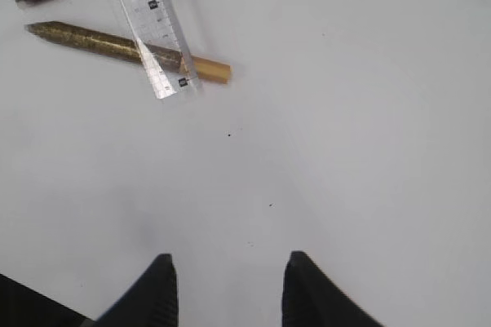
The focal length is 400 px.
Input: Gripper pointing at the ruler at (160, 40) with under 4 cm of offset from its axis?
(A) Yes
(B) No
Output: (B)
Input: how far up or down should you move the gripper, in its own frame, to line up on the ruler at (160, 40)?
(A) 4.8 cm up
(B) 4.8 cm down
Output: (A)
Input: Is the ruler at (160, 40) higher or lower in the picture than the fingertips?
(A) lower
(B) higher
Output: (B)
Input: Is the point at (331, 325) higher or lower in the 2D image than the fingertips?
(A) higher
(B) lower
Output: (B)
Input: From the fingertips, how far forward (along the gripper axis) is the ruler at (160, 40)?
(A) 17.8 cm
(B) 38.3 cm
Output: (A)
